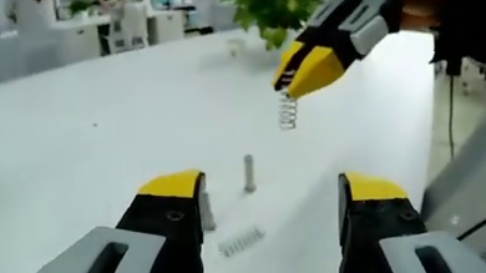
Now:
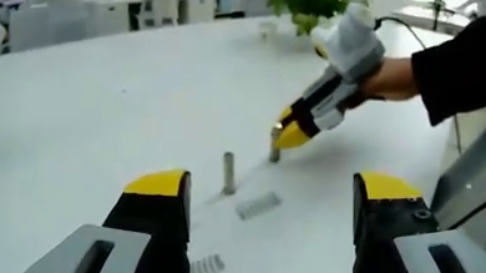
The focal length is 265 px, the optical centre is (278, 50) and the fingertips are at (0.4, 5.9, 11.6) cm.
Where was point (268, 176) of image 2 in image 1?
[248, 209]
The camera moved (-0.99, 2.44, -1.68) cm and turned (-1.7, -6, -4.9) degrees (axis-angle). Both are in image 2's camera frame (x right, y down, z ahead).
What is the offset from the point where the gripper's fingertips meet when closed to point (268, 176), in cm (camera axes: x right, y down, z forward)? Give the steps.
In image 1: (248, 209)
Lens distortion: too large to triangulate
Estimated depth: about 32.0 cm
Right of the camera: about -1.3 cm
Down from the camera: about 16.5 cm
Offset = (right, down, depth) - fingertips = (-1.3, 16.5, 32.0) - (0.4, 5.9, 11.6) = (-1.7, 10.6, 20.4) cm
If I closed now, would that point be between the fingertips? no
